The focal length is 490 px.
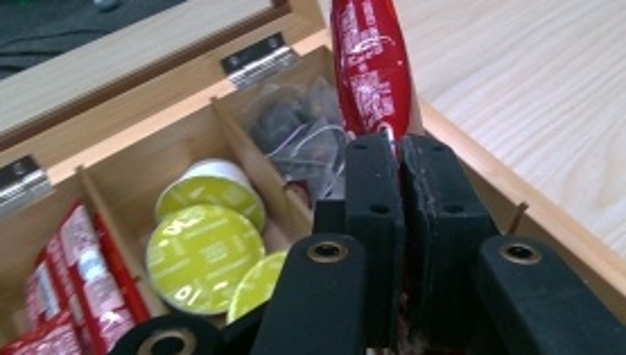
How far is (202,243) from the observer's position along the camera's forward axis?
0.236 m

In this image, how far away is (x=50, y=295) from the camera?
222 mm

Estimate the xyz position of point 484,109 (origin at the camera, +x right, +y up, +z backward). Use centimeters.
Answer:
(11.8, 4.6, -32.5)

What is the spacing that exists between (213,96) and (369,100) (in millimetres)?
145

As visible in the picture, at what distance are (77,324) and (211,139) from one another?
10.7 centimetres

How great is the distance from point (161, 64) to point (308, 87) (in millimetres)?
78

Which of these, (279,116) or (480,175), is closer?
(480,175)

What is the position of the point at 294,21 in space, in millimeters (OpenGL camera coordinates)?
(-10, 87, -271)

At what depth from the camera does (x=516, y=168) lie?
0.293m

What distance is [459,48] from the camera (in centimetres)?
36.6

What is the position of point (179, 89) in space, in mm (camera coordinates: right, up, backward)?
(-67, 45, -255)

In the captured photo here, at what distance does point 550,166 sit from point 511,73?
0.283ft

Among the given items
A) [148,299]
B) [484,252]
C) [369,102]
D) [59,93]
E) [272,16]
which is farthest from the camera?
[59,93]

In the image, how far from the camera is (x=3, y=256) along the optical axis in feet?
0.786

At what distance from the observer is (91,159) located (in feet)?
0.783

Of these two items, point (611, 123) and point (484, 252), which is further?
point (611, 123)

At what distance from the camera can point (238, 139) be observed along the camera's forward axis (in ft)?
0.794

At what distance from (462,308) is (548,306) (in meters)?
0.022

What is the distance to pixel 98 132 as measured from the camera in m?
0.243

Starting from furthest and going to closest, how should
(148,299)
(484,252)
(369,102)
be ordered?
(148,299) → (369,102) → (484,252)

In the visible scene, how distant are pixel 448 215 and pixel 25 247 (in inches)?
9.04

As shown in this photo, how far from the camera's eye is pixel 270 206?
25.9 centimetres

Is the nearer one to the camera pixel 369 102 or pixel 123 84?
pixel 369 102
